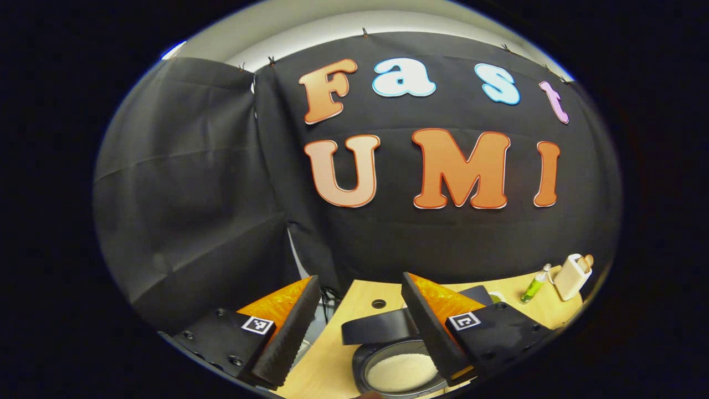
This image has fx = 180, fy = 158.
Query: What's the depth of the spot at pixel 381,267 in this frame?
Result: 29.1 in
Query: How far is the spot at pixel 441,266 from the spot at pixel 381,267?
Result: 10.4 in
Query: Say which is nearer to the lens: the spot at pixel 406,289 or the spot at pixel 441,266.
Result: the spot at pixel 406,289
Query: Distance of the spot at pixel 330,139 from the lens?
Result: 26.3 in
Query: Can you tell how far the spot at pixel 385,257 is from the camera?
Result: 28.0 in
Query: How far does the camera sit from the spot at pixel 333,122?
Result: 25.2 in
